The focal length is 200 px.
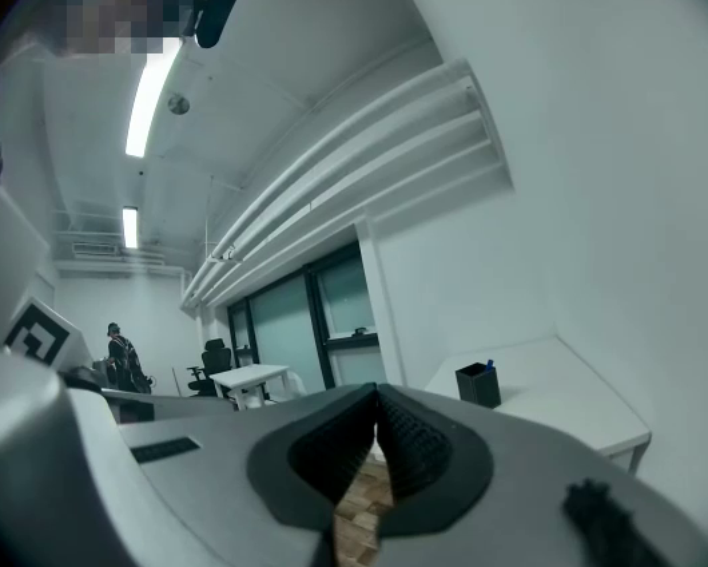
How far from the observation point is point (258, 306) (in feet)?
10.050

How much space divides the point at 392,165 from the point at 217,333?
4.050 meters

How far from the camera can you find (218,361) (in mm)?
2957

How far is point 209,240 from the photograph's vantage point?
364.4 centimetres

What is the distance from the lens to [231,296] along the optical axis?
3075mm

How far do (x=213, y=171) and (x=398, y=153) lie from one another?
275.5cm

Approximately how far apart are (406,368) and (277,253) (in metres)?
1.767

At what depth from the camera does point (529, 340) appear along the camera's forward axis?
0.794m

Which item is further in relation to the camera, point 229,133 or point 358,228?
point 229,133

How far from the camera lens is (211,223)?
3518 mm

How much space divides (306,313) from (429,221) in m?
1.698

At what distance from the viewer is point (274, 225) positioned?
1719 mm

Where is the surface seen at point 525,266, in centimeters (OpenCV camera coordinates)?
(88.5, -9.0, 82.3)

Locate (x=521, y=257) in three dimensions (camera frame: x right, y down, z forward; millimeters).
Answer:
(870, -140, 836)

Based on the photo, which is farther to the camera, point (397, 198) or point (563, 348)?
point (397, 198)

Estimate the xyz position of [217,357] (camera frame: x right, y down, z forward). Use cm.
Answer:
(-229.5, 120.7, 297.4)

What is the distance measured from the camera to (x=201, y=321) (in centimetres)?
375.1

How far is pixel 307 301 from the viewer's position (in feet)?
7.126

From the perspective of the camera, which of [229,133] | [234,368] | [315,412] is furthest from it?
[234,368]

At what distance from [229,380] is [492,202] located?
8.395 ft

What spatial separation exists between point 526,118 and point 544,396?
864mm

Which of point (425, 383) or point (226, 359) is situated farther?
point (226, 359)

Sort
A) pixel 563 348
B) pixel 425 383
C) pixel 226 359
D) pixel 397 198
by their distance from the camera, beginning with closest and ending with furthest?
pixel 563 348 → pixel 425 383 → pixel 397 198 → pixel 226 359
